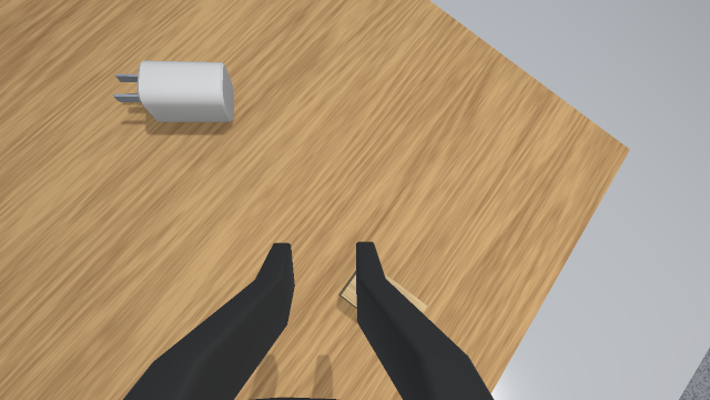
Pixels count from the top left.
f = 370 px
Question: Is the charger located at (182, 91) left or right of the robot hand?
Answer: Hmm, left.

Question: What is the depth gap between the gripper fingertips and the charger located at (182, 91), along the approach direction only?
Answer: Something like 11.6 cm.

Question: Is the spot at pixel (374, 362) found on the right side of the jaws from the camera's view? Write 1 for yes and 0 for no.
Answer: 1

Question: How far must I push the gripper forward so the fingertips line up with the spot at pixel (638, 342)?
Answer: Roughly 7.3 cm ahead of the tips.

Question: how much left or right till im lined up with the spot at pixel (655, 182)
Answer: Best guess: 23.4 cm right.

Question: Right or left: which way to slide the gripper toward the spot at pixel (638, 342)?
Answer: Easy: right.

